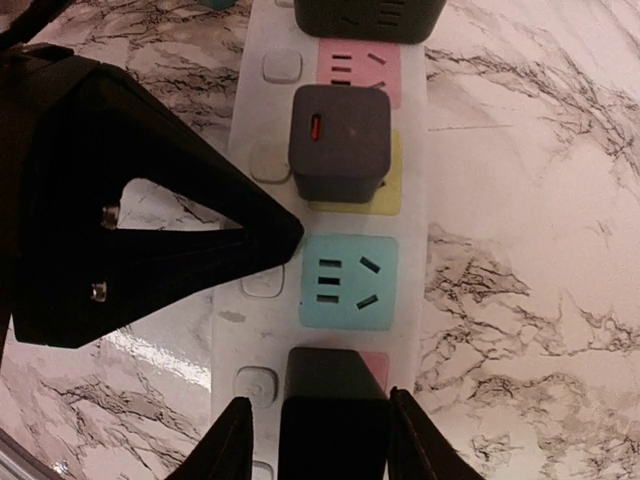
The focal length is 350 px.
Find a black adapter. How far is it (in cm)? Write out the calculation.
Position in the image: (341, 124)
Edges: (289, 143), (390, 143)
Span in pixels = 390 - 289 = 101 px
True span ≈ 2.8 cm
Depth = focal length * true span / span in pixels = 350 * 2.8 / 101 = 9.7 cm
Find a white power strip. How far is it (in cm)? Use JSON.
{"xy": [258, 325], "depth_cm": 12.1}
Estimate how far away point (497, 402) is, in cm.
14.4
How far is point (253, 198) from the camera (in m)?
0.09
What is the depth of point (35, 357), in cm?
15.2
